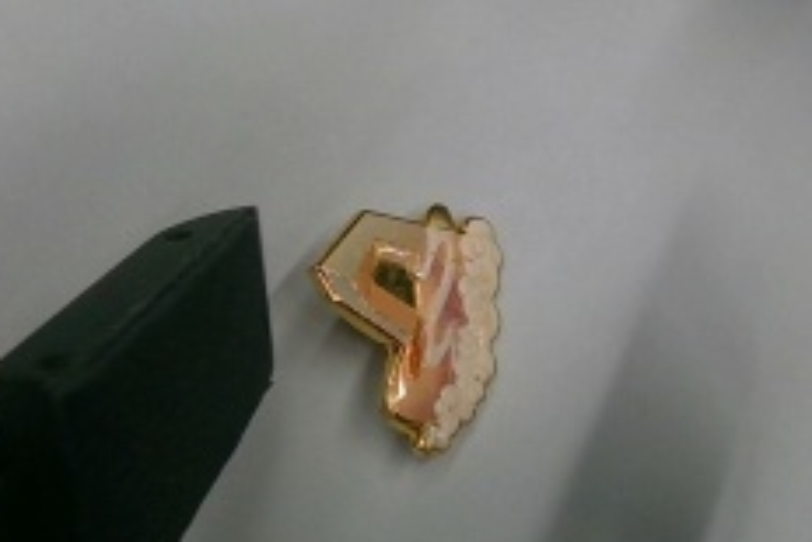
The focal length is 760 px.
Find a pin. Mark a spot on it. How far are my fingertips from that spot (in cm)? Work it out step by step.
Where the fingertips would meet: at (594, 239), depth ≈ 11.2 cm
Pin: at (407, 271), depth ≈ 11.1 cm
Ahead = object depth - fingertip depth = 11.1 - 11.2 = -0.1 cm
Right of the fingertips ≈ -2.7 cm
Down from the fingertips ≈ 0.5 cm
Distance = √(ahead² + right² + down²) = √((-0.1)² + (-2.7)² + 0.5²) = 2.7 cm
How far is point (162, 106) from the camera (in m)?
0.12
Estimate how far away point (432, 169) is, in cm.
13.3
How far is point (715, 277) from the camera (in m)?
0.14
